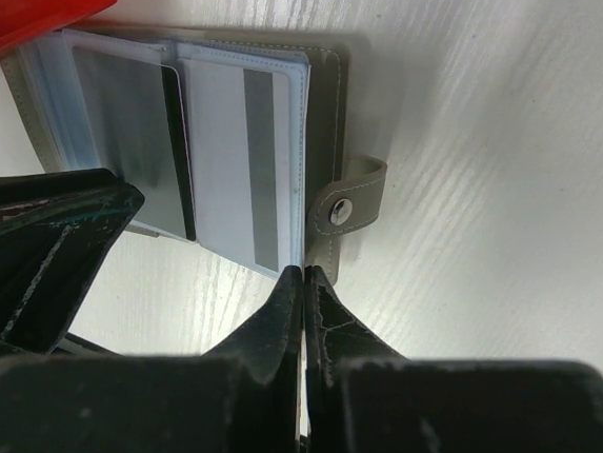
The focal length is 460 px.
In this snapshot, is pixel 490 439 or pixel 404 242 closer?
pixel 490 439

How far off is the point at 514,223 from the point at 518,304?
42 millimetres

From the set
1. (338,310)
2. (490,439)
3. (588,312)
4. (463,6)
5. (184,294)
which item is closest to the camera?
(490,439)

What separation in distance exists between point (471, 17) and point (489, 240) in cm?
8.8

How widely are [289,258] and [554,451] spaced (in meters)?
0.17

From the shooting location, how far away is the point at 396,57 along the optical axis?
0.16 meters

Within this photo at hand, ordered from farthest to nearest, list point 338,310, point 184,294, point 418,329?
point 184,294
point 418,329
point 338,310

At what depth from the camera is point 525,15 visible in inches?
5.66

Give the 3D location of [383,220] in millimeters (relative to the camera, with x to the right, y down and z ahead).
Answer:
(36, -3, 198)

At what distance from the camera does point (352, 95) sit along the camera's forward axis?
17.4 cm

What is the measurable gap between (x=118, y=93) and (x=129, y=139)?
2.1cm

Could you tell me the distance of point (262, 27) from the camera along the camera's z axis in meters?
0.17

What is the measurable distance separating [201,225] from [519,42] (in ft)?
0.49

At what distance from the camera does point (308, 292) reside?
11.7 centimetres

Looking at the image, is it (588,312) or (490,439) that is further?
(588,312)

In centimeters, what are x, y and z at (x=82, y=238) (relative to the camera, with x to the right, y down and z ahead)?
(-9.1, 0.5, 19.0)

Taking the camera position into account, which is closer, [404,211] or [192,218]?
[404,211]

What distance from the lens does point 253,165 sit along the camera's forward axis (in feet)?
0.59

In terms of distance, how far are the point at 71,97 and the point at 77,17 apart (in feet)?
0.16

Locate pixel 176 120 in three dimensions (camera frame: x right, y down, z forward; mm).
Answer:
(-51, -43, 185)

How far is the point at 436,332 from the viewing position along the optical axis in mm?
223

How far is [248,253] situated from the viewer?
0.681 ft

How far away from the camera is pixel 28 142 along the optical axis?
236 millimetres
